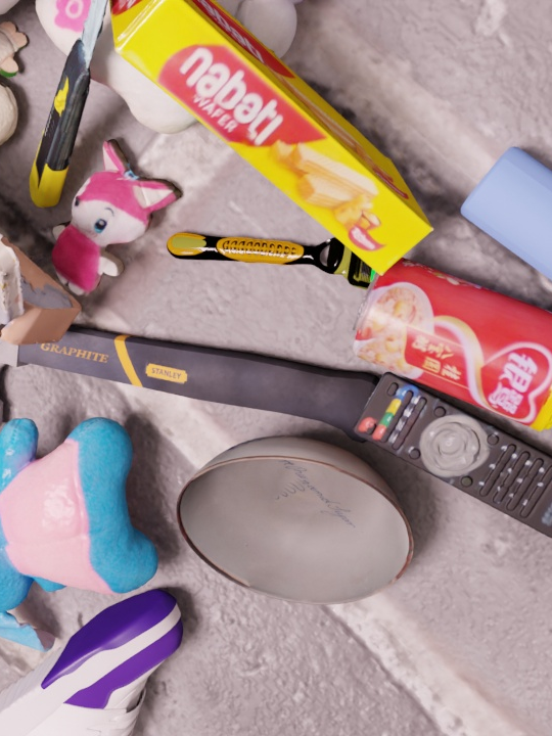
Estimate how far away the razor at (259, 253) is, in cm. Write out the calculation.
Edge pixels: (167, 240), (376, 273)
Real size across the view ≈ 13.8 cm
Apparent size = √((376 − 167)² + (273 − 240)²) = 212 px
Focal length ≈ 940 px
Distance from the camera = focal length × real size ÷ apparent size = 940 × 13.8 ÷ 212 = 61.2 cm
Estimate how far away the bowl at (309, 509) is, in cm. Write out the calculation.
Edge pixels: (177, 520), (406, 520)
Real size across the view ≈ 15.0 cm
Apparent size = 406 − 177 = 229 px
Distance from the camera = focal length × real size ÷ apparent size = 940 × 15.0 ÷ 229 = 61.6 cm
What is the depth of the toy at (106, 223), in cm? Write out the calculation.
Edge pixels: (160, 179), (74, 294)
Real size across the view ≈ 9.6 cm
Apparent size = √((160 − 74)² + (294 − 179)²) = 144 px
Distance from the camera = focal length × real size ÷ apparent size = 940 × 9.6 ÷ 144 = 62.7 cm
